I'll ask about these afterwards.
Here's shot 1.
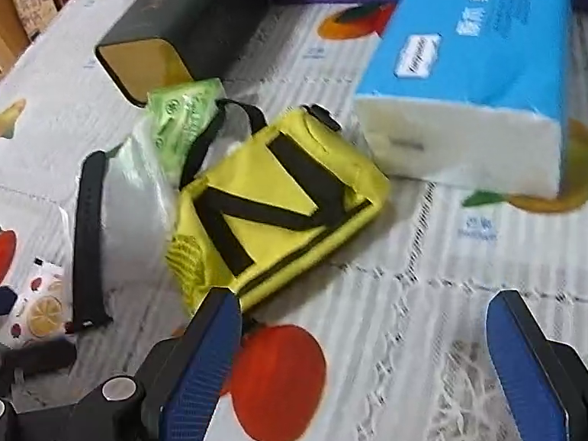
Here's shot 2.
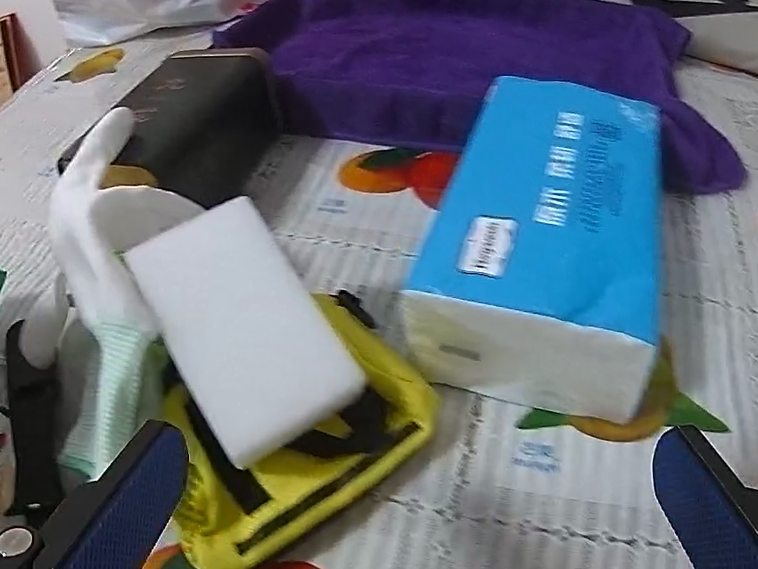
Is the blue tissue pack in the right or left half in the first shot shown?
Right.
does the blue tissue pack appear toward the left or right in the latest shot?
Right.
